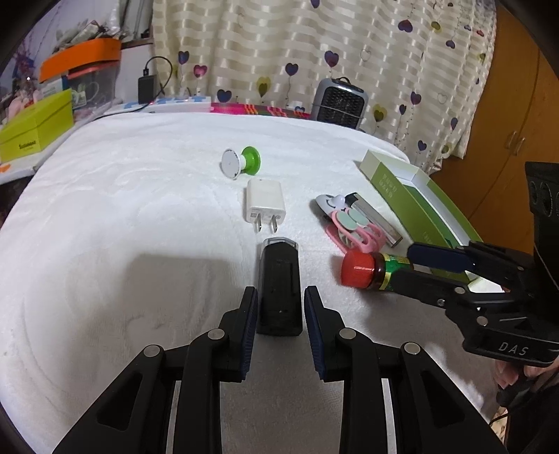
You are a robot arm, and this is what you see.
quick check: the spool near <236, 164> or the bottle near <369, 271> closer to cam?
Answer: The bottle
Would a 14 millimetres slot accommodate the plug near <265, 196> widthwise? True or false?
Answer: False
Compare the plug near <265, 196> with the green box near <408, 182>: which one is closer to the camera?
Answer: The plug
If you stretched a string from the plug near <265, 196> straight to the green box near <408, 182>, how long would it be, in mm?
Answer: ~321 millimetres
